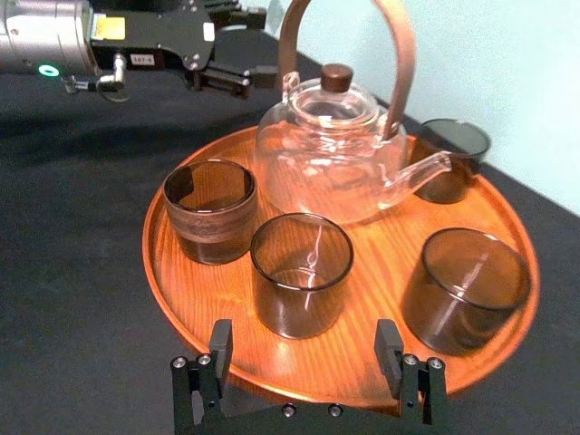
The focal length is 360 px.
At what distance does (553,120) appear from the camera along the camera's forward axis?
1.147 ft

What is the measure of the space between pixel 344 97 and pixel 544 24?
0.684 ft

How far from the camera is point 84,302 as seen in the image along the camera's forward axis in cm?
26.5

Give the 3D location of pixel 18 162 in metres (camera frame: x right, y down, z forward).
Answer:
(-0.302, -0.067, 0.391)

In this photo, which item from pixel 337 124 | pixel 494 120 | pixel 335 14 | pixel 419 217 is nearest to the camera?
pixel 337 124

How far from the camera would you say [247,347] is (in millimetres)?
239

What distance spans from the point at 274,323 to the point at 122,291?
124mm

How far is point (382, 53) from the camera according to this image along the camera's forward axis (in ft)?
1.682

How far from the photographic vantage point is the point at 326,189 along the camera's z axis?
296 mm

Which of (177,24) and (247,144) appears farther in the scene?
(247,144)

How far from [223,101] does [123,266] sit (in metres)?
0.309

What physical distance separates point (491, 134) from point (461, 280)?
0.234 meters

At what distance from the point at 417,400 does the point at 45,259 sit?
0.980ft

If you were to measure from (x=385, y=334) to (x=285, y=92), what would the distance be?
0.248 metres

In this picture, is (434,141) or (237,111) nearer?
(434,141)

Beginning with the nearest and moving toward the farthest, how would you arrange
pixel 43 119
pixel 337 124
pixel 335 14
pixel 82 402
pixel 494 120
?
pixel 82 402 → pixel 337 124 → pixel 494 120 → pixel 43 119 → pixel 335 14

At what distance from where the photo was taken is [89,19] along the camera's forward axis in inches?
11.09

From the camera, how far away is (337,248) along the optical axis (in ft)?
0.814

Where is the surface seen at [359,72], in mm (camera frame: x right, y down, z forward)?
(108, -242, 569)

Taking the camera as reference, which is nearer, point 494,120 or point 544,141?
point 544,141

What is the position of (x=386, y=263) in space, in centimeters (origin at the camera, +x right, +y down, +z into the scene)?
(7.9, 3.4, 29.8)

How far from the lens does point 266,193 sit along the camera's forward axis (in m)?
0.328

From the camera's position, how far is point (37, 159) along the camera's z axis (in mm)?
396
